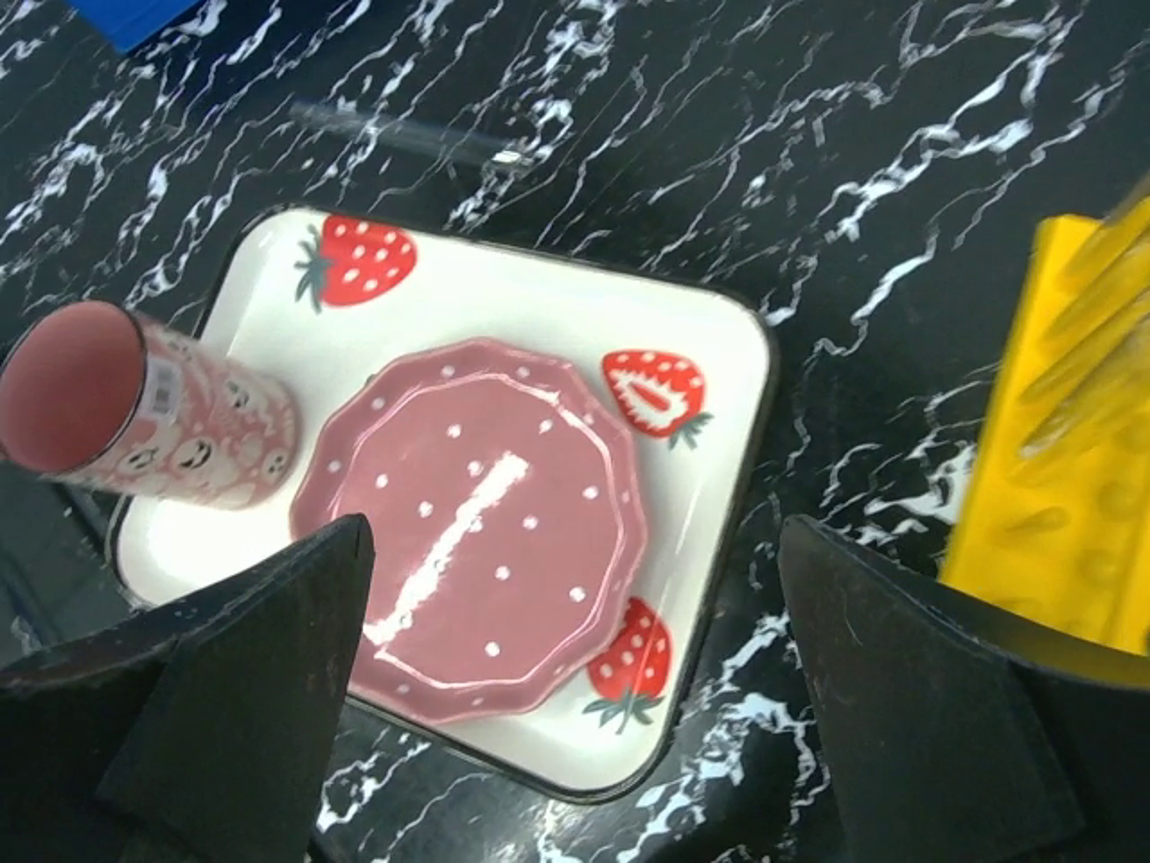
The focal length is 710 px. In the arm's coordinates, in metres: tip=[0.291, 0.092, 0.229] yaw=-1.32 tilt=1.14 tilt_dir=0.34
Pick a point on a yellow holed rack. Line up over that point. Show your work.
Yellow holed rack: at (1052, 538)
Going straight down, the gripper lands at: (667, 586)
Offset right in the image ≈ 0.171 m
Offset up in the image ≈ 0.016 m
Image right, in the arm's axes = (cos(yaw), sin(yaw)) = (cos(-1.32), sin(-1.32)) = (0.248, -0.969)
Image up, in the arm's axes = (-sin(yaw), cos(yaw)) = (0.969, 0.248)
Move = offset right × image right + offset up × image up = 0.171 × (0.248, -0.969) + 0.016 × (0.969, 0.248) = (0.058, -0.162) m
New position = tip + move = (0.291, 0.092) + (0.058, -0.162) = (0.349, -0.070) m
Length of the move = √(0.058² + (-0.162)²) = 0.172 m
Lined up to begin with (within 0.02 m)? 0.172 ≥ 0.02, so no
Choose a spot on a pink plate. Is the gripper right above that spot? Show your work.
Pink plate: at (489, 471)
Going straight down, the gripper lands at: (667, 586)
Offset right in the image ≈ -0.091 m
Offset up in the image ≈ 0.063 m
Image right, in the arm's axes = (cos(yaw), sin(yaw)) = (cos(-1.32), sin(-1.32)) = (0.248, -0.969)
Image up, in the arm's axes = (-sin(yaw), cos(yaw)) = (0.969, 0.248)
Move = offset right × image right + offset up × image up = -0.091 × (0.248, -0.969) + 0.063 × (0.969, 0.248) = (0.038, 0.104) m
New position = tip + move = (0.291, 0.092) + (0.038, 0.104) = (0.329, 0.196) m
Length of the move = √(0.038² + 0.104²) = 0.111 m
Lined up (within 0.02 m)? 0.111 ≥ 0.02, so no
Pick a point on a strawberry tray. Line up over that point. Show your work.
Strawberry tray: at (362, 295)
Going straight down, the gripper lands at: (667, 586)
Offset right in the image ≈ -0.181 m
Offset up in the image ≈ 0.181 m
Image right, in the arm's axes = (cos(yaw), sin(yaw)) = (cos(-1.32), sin(-1.32)) = (0.248, -0.969)
Image up, in the arm's axes = (-sin(yaw), cos(yaw)) = (0.969, 0.248)
Move = offset right × image right + offset up × image up = -0.181 × (0.248, -0.969) + 0.181 × (0.969, 0.248) = (0.131, 0.220) m
New position = tip + move = (0.291, 0.092) + (0.131, 0.220) = (0.422, 0.312) m
Length of the move = √(0.131² + 0.220²) = 0.256 m
Lined up to begin with (within 0.02 m)? 0.256 ≥ 0.02, so no
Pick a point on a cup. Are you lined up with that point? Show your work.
Cup: at (117, 403)
Going straight down, the gripper lands at: (667, 586)
Offset right in the image ≈ -0.231 m
Offset up in the image ≈ 0.079 m
Image right, in the arm's axes = (cos(yaw), sin(yaw)) = (cos(-1.32), sin(-1.32)) = (0.248, -0.969)
Image up, in the arm's axes = (-sin(yaw), cos(yaw)) = (0.969, 0.248)
Move = offset right × image right + offset up × image up = -0.231 × (0.248, -0.969) + 0.079 × (0.969, 0.248) = (0.019, 0.243) m
New position = tip + move = (0.291, 0.092) + (0.019, 0.243) = (0.310, 0.335) m
Length of the move = √(0.019² + 0.243²) = 0.244 m
Lined up (within 0.02 m)? 0.244 ≥ 0.02, so no
